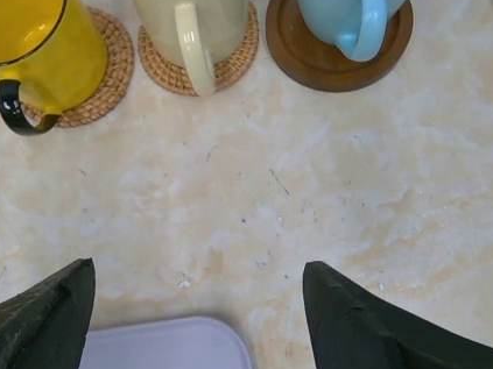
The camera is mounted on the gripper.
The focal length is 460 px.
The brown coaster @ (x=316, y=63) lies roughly 10 inches from the fingertips.
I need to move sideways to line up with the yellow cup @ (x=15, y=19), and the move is 6 inches to the left.
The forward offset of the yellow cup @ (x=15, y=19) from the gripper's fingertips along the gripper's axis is 10 inches.
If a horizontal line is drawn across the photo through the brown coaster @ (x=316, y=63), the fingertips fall below it.
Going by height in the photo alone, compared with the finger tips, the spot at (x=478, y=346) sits lower.
